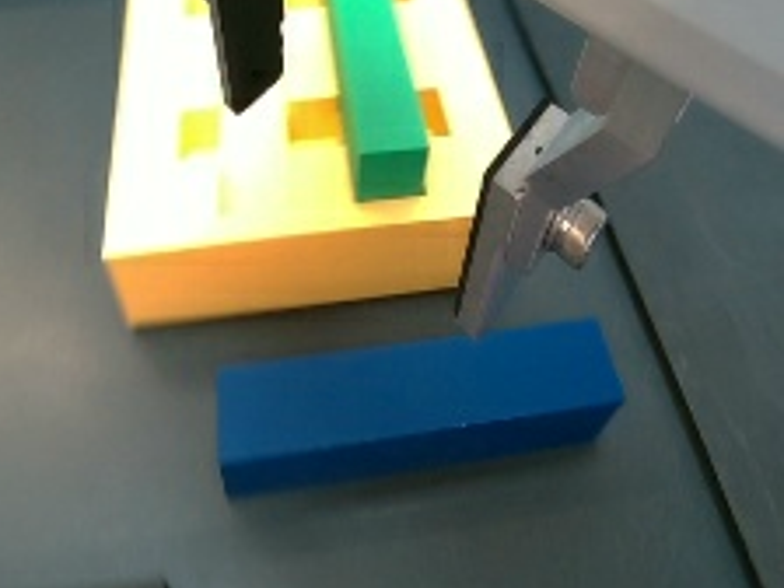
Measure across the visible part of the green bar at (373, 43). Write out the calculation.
Actual size ~ 3.7 cm
Edges: (337, 49), (400, 40)
Apparent size = sqrt((400 - 337)**2 + (49 - 40)**2) = 64 px
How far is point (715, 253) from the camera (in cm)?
30.3
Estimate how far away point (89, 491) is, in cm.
27.5
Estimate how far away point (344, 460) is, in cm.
26.5
